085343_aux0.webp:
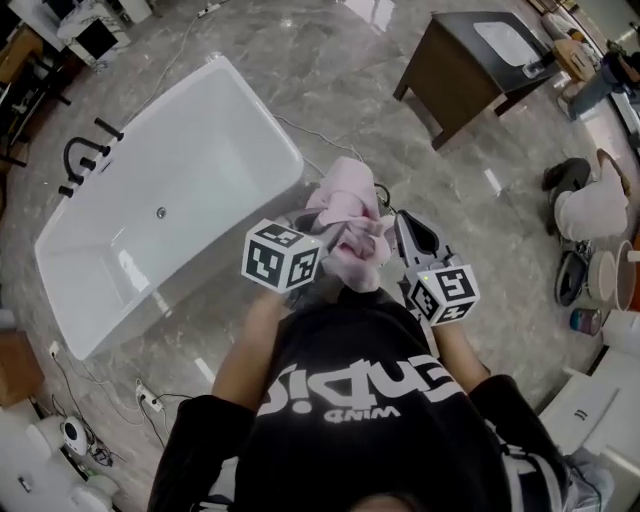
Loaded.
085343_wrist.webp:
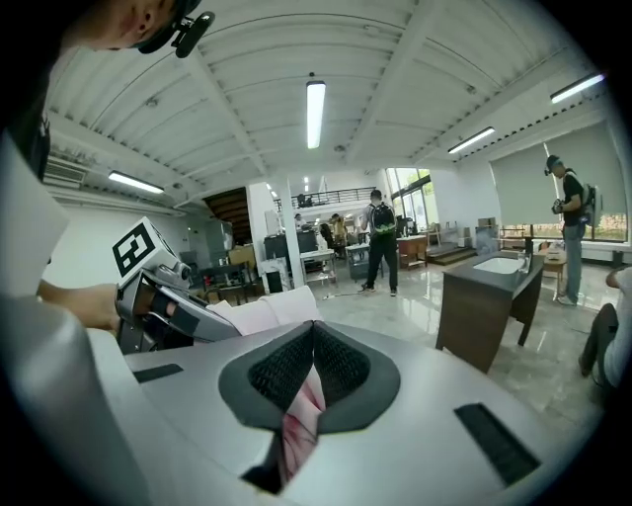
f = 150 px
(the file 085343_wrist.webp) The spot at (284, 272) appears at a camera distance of 291cm.
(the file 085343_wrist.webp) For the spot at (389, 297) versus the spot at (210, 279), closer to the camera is the spot at (389, 297).
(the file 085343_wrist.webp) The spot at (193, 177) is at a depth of 263cm.
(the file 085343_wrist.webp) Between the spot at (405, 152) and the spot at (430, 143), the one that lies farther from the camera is the spot at (405, 152).
